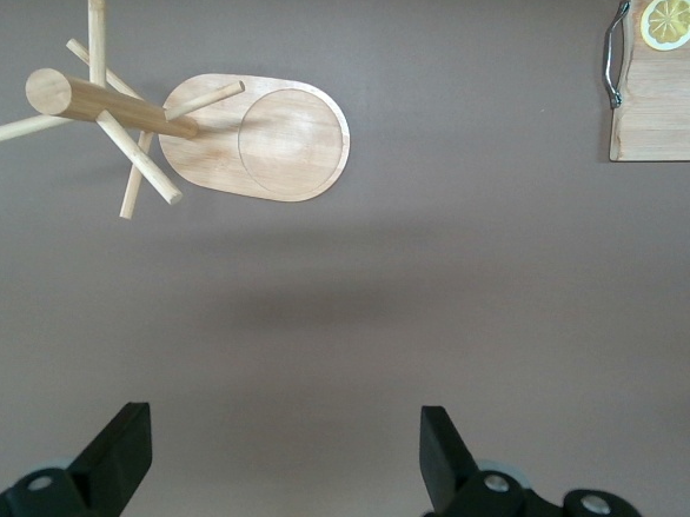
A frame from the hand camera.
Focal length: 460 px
- Where does the rack at 114,105 lie vertically with respect to the gripper's line of approach, according to the wrist camera?
Options: up: 5 inches | down: 5 inches
- up: 5 inches
- do i go right to grab the rack at 114,105?
Options: Yes | No
- No
- In the approach direction, what's the distance between the fingertips and the rack at 114,105?
Options: 6 inches | 11 inches | 20 inches
- 6 inches
